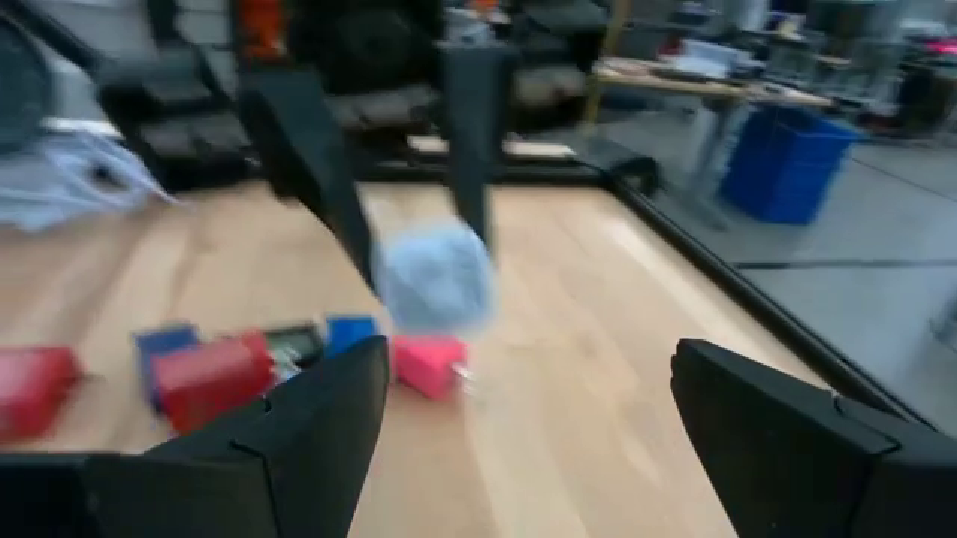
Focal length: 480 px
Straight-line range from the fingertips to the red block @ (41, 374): 29 cm.
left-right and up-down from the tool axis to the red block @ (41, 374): Left 25 cm / down 9 cm.
